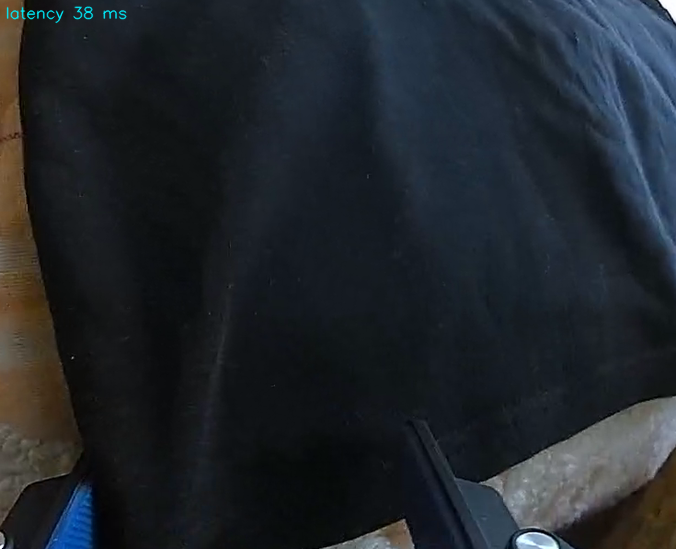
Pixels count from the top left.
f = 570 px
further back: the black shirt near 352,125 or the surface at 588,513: the surface at 588,513
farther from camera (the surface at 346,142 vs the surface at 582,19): the surface at 582,19
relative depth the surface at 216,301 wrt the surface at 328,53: -0.027 m
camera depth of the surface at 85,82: 0.100 m
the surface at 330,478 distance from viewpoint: 0.118 m
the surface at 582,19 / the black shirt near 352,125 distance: 0.147 m
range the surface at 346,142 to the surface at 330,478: 0.075 m
